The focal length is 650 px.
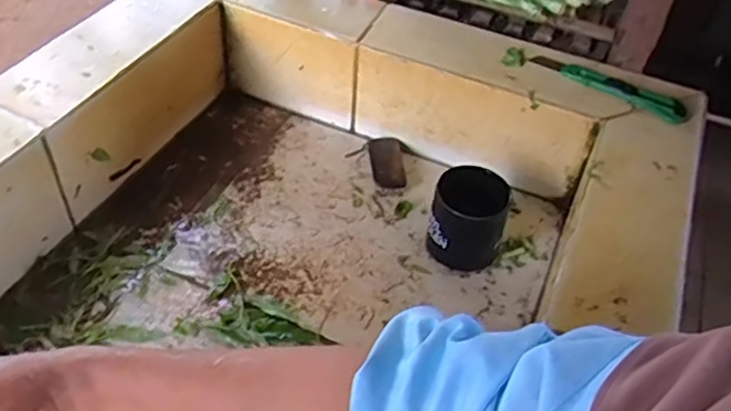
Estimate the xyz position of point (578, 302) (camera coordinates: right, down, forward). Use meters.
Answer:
(0.173, 0.079, 0.531)

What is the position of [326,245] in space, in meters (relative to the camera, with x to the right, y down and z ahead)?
(-0.044, 0.045, 0.736)

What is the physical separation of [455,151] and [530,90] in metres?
0.137

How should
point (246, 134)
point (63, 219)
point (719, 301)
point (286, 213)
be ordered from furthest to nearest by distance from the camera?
point (719, 301)
point (246, 134)
point (286, 213)
point (63, 219)

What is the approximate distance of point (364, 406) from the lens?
361 mm

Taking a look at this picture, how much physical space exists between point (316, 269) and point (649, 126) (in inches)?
15.07

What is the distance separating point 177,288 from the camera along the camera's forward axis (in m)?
0.676

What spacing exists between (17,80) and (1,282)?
0.203m

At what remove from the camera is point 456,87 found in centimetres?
75.4

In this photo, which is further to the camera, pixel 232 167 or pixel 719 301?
pixel 719 301

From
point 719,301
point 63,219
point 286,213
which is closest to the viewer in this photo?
point 63,219

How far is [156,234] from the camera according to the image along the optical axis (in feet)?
2.380

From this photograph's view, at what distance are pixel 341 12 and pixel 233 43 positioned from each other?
153mm

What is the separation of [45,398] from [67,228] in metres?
0.375

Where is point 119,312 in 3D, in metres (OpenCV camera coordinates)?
(-0.245, 0.106, 0.653)

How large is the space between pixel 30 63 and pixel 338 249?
1.237 ft

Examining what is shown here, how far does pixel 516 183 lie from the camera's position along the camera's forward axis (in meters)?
0.812

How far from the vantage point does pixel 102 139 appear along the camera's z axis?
71.2 centimetres

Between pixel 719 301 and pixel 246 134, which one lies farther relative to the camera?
pixel 719 301

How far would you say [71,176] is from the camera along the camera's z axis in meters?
0.688

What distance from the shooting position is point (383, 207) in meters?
0.783

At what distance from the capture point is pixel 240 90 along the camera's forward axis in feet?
2.929

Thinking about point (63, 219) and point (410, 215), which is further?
point (410, 215)
